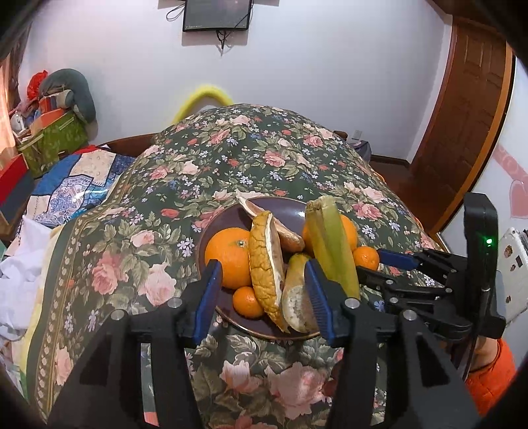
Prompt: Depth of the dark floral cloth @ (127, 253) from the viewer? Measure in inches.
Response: 7.6 in

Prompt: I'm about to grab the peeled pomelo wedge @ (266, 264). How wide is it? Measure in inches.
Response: 1.1 in

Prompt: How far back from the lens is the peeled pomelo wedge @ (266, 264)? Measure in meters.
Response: 0.159 m

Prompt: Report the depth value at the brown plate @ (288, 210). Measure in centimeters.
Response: 28.3 cm

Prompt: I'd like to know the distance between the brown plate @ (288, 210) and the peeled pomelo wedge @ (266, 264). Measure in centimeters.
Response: 13.5 cm

